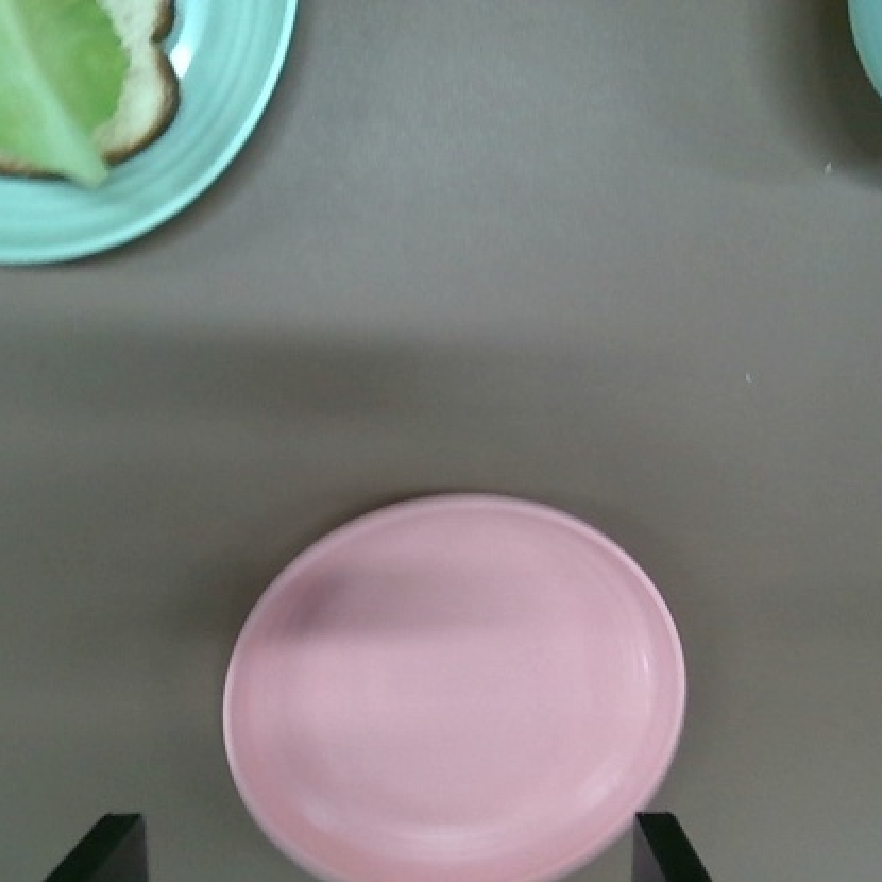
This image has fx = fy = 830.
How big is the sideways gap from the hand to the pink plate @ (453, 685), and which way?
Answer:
0.6 in right
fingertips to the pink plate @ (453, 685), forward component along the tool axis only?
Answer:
About 8.1 in
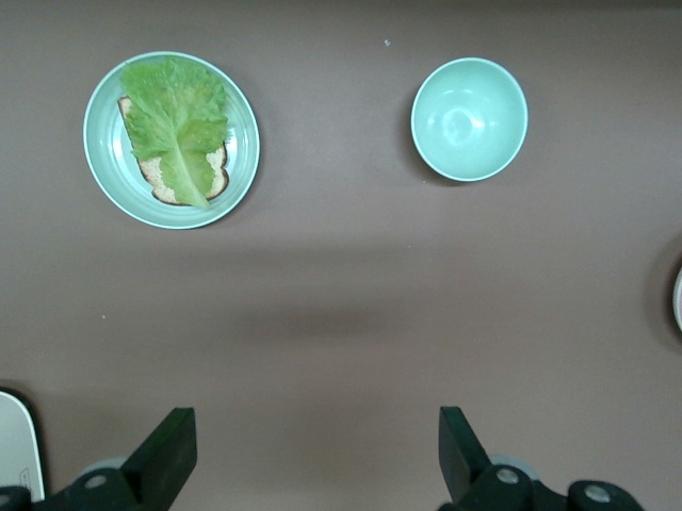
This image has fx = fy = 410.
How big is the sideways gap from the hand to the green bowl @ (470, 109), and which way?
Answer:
6.4 in right
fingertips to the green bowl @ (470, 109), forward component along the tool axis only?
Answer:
About 13.9 in
